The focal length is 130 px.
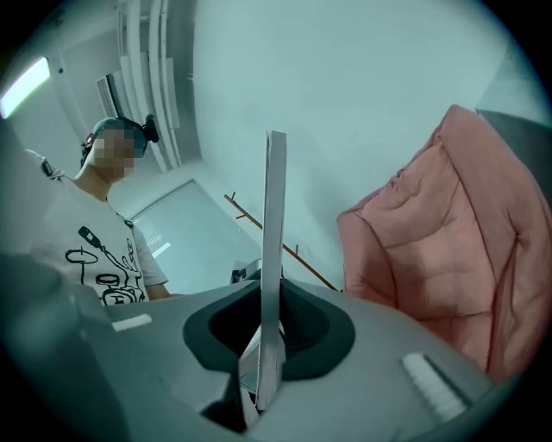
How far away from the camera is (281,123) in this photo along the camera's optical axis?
2.215 feet

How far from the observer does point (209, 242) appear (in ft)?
4.941

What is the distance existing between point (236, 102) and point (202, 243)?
4.991 ft

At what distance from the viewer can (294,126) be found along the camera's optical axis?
0.636 metres

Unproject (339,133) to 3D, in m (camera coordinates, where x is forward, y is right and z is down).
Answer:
(0.499, 0.291, -0.389)

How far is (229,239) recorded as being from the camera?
1.506 m

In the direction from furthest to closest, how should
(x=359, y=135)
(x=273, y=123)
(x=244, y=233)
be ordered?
1. (x=244, y=233)
2. (x=273, y=123)
3. (x=359, y=135)

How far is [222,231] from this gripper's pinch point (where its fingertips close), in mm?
1598

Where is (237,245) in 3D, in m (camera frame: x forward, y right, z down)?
(1.459, -0.438, 0.311)

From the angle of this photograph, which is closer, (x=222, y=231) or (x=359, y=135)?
(x=359, y=135)

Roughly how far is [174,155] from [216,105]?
1.004 meters

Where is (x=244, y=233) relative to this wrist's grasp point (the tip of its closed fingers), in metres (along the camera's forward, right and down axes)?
(1.391, -0.356, 0.120)

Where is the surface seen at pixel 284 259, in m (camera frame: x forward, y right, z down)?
(1.314, 0.090, 0.421)

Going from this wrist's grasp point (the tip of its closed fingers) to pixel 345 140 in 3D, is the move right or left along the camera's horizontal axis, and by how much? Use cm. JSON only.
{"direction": "right", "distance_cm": 32.7}

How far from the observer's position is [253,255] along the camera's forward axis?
138.5 centimetres

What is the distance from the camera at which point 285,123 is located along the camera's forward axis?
657 mm

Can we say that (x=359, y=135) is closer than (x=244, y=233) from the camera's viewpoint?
Yes

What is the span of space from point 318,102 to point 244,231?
1.372 meters

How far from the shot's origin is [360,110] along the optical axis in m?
0.362

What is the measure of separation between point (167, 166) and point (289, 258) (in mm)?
2032

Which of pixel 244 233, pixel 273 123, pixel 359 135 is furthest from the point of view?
pixel 244 233

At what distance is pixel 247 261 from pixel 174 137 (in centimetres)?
179.0

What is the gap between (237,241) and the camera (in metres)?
1.485

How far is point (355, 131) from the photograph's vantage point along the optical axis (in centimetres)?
44.1

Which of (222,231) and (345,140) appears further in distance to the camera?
(222,231)

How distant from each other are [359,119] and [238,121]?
864 millimetres
